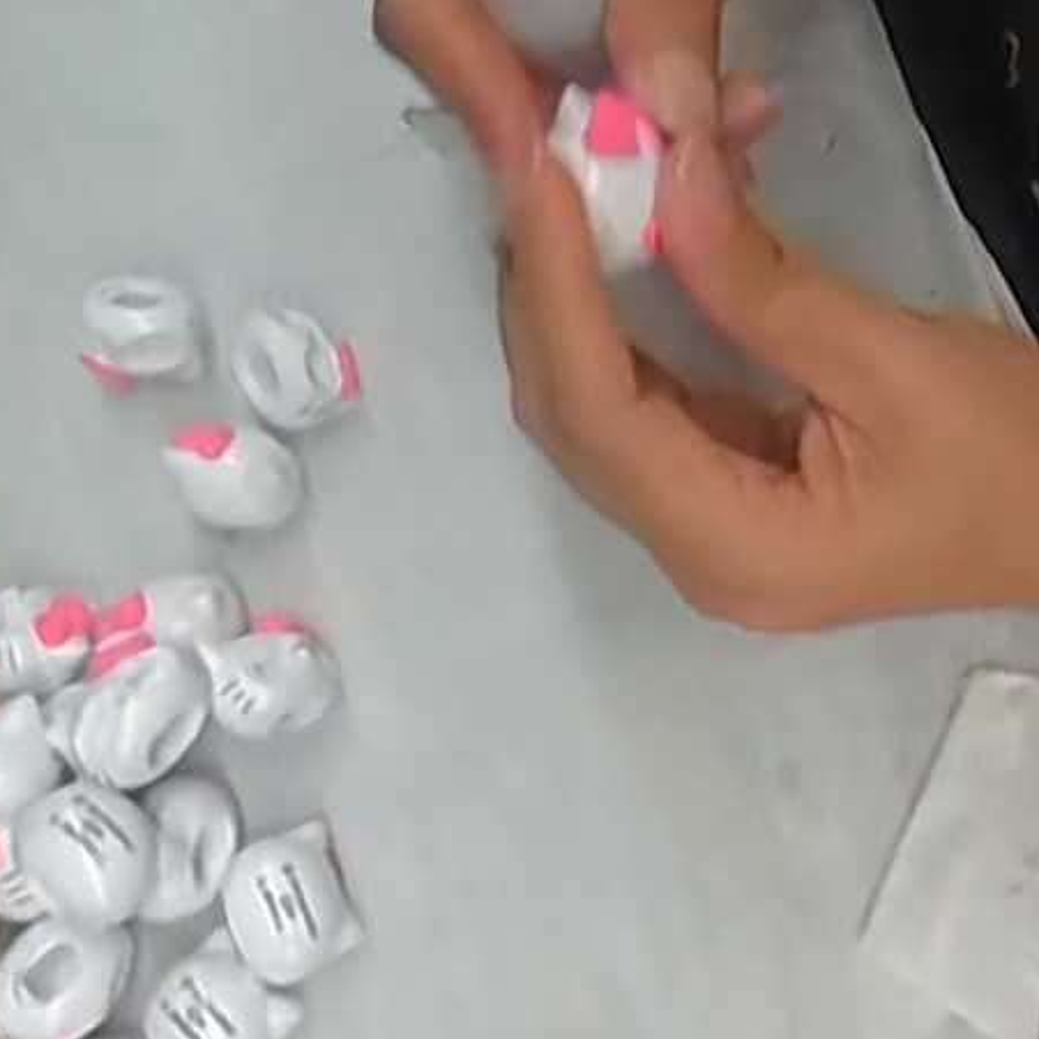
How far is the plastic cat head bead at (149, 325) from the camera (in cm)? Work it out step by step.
Endpoints: (79, 355), (204, 355)
Physical size ≈ 2.6 cm
Size in the image = 204 - 79 = 125 px
Focal length ≈ 1360 px
Depth = focal length · physical size / size in the image = 1360 · 2.6 / 125 = 28.3 cm
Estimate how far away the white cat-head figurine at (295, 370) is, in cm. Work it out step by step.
Endpoints: (233, 370), (358, 370)
Physical size ≈ 2.6 cm
Size in the image = 358 - 233 = 125 px
Depth = focal length · physical size / size in the image = 1360 · 2.6 / 125 = 28.3 cm
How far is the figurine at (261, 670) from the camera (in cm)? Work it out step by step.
Endpoints: (205, 671), (340, 672)
Physical size ≈ 2.6 cm
Size in the image = √((340 - 205)² + (672 - 671)²) = 135 px
Depth = focal length · physical size / size in the image = 1360 · 2.6 / 135 = 26.2 cm
